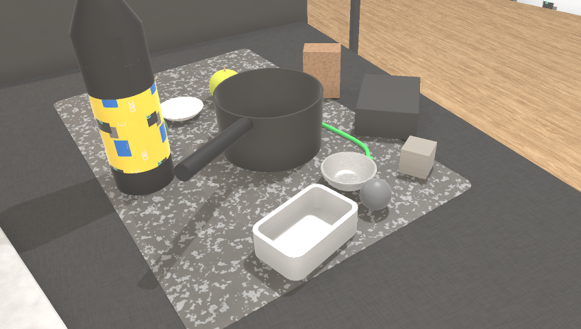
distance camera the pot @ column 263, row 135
From where the picture was taken, the pot @ column 263, row 135 is about 690 mm away.
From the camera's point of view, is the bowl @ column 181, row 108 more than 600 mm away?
yes
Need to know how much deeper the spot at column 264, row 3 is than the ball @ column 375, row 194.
Along the optical axis, the spot at column 264, row 3 is offset behind the ball @ column 375, row 194 by 577 mm.
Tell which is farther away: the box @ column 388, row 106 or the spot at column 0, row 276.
Measured from the camera, the farther of the box @ column 388, row 106 and the spot at column 0, row 276 is the box @ column 388, row 106.
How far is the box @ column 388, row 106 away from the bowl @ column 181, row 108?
The straight-line distance between the box @ column 388, row 106 and the bowl @ column 181, row 108 is 380 mm.
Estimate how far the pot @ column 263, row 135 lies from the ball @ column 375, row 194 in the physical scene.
Straight-line distance, the ball @ column 375, row 194 to the pot @ column 263, row 135: 182 mm.
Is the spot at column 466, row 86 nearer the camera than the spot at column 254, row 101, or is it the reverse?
Between the spot at column 466, row 86 and the spot at column 254, row 101, the one more in the foreground is the spot at column 254, row 101.
